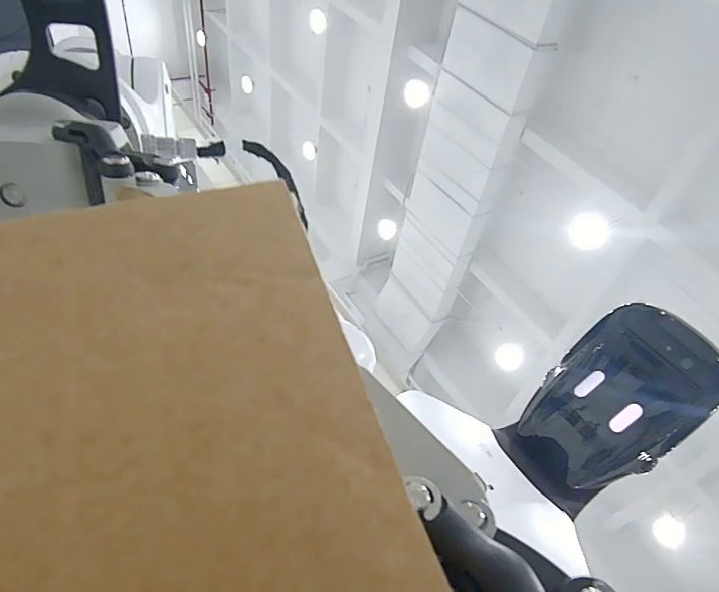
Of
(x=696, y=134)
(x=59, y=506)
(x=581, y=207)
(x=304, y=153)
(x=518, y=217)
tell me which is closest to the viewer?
(x=59, y=506)

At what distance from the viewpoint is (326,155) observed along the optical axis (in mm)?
7948

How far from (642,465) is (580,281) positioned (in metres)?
5.671

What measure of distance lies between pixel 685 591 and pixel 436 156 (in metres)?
6.436

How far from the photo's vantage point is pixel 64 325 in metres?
0.067

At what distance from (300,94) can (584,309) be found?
5.249 meters

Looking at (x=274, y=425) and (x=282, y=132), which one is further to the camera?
(x=282, y=132)

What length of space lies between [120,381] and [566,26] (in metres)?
6.090

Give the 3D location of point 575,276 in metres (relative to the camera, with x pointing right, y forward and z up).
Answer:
(2.540, 5.686, 0.225)

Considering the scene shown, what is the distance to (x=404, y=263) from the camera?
7.133 m

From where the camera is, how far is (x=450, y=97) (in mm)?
6032

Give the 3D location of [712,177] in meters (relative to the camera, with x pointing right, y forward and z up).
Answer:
(3.249, 4.468, 1.104)

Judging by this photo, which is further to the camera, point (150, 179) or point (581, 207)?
point (581, 207)

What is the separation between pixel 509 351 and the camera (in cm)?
619.7

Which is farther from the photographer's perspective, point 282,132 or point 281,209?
point 282,132

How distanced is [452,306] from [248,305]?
23.214 ft

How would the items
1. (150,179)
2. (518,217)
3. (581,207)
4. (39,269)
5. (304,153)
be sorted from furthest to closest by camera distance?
(304,153) → (518,217) → (581,207) → (150,179) → (39,269)

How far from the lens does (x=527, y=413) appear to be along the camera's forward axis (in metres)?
0.566

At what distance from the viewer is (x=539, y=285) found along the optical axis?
605.2cm

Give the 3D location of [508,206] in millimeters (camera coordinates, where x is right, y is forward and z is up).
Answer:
(1850, 6159, 1099)

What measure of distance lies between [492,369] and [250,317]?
21.916 feet

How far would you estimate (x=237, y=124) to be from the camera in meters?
9.042

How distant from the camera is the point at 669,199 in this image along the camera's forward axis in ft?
15.697
